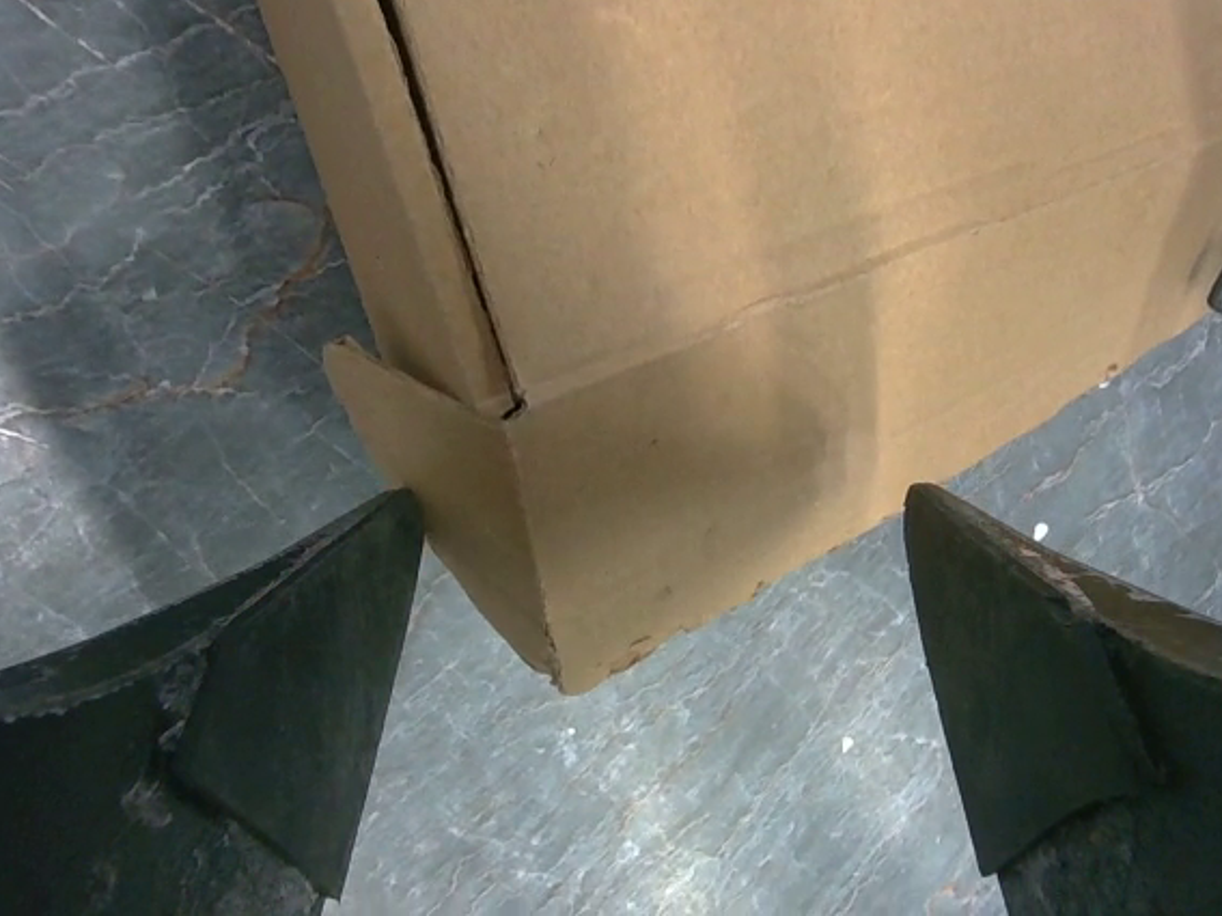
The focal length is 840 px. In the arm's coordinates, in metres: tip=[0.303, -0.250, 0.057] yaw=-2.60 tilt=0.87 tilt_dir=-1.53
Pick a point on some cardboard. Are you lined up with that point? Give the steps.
Cardboard: at (753, 199)
Where the gripper would land if lowered vertically: (650, 505)
Offset right in the picture ≈ 0.005 m
Offset up in the picture ≈ 0.051 m
Picture right, in the arm's axes = (cos(yaw), sin(yaw)) = (cos(-2.60), sin(-2.60)) = (-0.857, -0.516)
Picture up, in the arm's axes = (-sin(yaw), cos(yaw)) = (0.516, -0.857)
Move = offset right · picture right + offset up · picture up = 0.005 · (-0.857, -0.516) + 0.051 · (0.516, -0.857) = (0.022, -0.046) m
New position = tip + move = (0.303, -0.250) + (0.022, -0.046) = (0.325, -0.296) m
Distance to move = √(0.022² + (-0.046)²) = 0.051 m
Lined up (within 0.02 m)? 0.051 ≥ 0.02, so no
